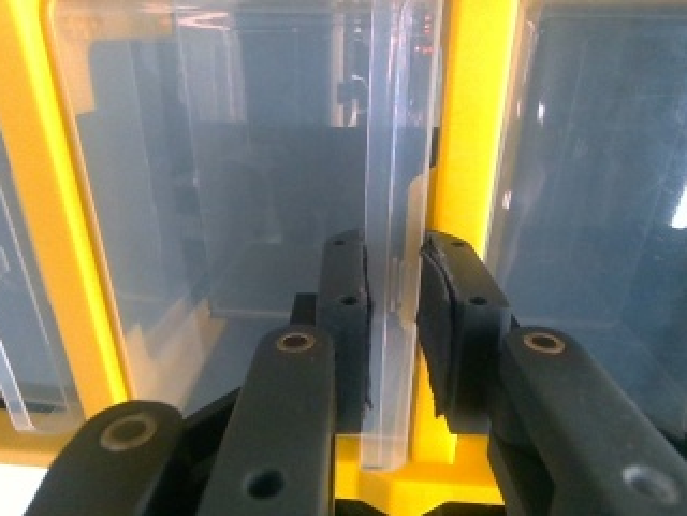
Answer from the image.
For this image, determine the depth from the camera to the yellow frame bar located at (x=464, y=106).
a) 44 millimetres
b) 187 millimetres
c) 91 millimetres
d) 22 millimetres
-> c
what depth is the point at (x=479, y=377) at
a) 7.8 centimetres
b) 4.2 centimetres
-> a
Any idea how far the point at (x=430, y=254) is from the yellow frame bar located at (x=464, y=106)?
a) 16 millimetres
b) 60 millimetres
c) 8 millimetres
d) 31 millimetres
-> d
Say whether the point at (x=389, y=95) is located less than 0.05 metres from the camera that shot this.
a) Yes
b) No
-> b
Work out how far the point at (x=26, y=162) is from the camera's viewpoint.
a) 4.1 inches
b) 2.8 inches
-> a
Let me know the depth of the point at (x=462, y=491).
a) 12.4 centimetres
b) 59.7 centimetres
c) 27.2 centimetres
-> a
